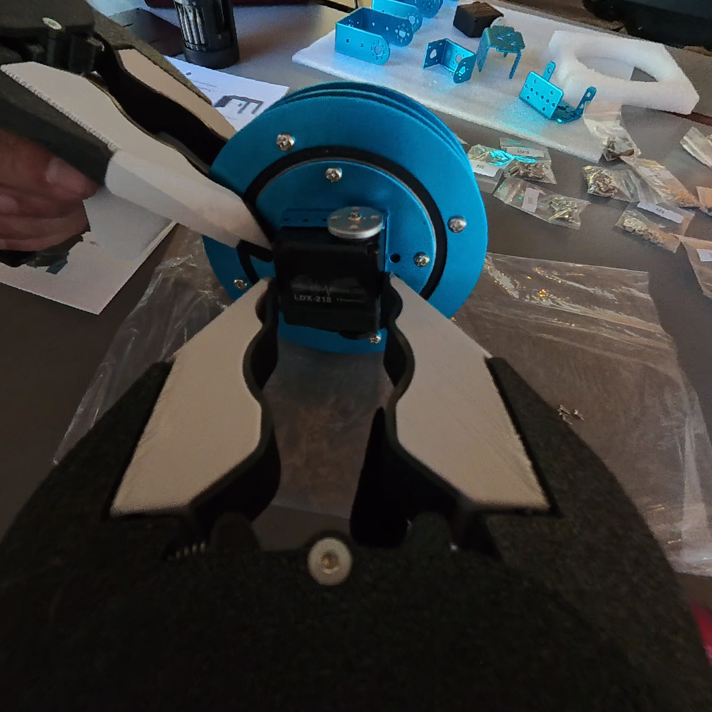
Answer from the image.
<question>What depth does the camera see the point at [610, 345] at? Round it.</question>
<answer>9 in</answer>
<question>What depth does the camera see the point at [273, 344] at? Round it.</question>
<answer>4 in</answer>
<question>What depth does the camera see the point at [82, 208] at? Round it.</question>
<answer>7 in</answer>
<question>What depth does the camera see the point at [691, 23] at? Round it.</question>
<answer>51 in</answer>
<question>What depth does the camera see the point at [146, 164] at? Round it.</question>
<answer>5 in</answer>
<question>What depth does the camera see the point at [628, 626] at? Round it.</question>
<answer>2 in</answer>
